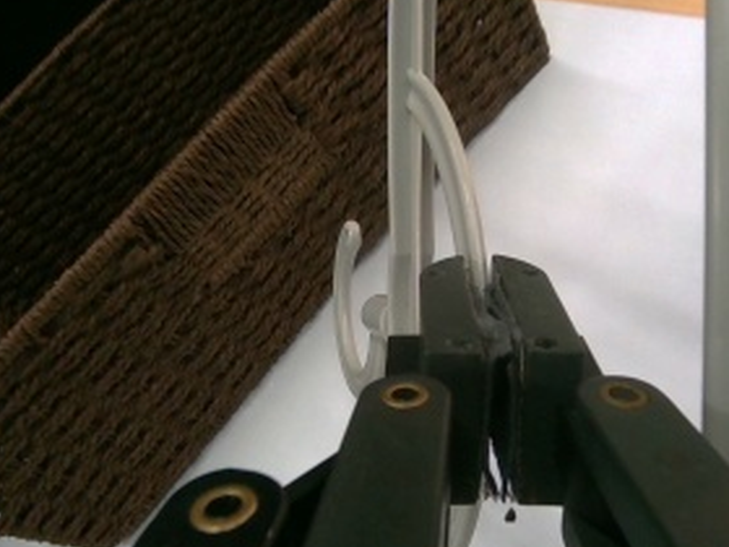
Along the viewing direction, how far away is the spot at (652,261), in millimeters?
The spot at (652,261) sits about 233 millimeters away.

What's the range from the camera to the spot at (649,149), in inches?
Somewhere near 10.4 inches.

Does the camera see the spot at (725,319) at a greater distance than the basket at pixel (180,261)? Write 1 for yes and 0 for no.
0

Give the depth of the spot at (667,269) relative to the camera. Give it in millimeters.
Approximately 228 millimeters.

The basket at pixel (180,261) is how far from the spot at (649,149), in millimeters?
It comes to 227 millimeters.

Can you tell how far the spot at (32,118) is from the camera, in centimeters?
43.5 centimeters, roughly.

